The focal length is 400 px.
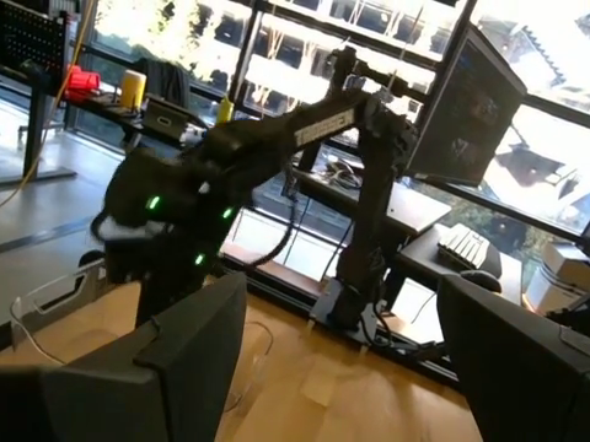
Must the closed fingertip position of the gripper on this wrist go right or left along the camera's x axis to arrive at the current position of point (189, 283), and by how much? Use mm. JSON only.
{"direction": "left", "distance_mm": 125}

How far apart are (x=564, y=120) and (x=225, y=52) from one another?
283.3cm

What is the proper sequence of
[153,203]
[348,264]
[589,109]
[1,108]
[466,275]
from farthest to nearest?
[1,108] → [589,109] → [466,275] → [348,264] → [153,203]

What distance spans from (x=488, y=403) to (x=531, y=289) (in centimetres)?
357.9

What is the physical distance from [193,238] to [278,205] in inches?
119.55

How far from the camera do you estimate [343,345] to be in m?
0.72

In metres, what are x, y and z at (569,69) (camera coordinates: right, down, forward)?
(2.042, -1.128, 2.876)

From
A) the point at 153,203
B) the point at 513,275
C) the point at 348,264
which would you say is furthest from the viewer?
the point at 513,275

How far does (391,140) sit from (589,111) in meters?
3.21

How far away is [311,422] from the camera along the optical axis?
532 mm

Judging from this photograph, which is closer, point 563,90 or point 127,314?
point 127,314

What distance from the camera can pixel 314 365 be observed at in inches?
25.36

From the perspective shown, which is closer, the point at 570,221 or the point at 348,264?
the point at 348,264

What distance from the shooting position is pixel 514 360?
71 millimetres

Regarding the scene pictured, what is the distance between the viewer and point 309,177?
1243 mm

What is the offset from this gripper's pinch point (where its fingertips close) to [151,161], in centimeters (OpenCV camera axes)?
(-14.6, -7.5, 26.3)

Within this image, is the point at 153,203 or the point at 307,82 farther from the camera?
the point at 307,82

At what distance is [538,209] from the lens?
3167 millimetres

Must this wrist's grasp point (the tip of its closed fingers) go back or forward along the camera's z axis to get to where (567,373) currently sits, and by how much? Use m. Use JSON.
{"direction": "back", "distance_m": 0.050}

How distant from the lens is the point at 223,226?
0.42 metres

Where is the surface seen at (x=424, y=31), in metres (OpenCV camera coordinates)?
(1.025, -1.498, 3.103)

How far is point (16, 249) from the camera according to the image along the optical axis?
2.15 m

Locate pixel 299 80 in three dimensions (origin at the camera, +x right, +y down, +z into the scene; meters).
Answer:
(0.040, -1.212, 3.432)

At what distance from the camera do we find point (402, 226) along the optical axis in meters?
1.12

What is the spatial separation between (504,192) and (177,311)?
359.5 cm

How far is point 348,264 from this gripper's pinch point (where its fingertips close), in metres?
0.61

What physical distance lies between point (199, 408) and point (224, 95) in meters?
3.76
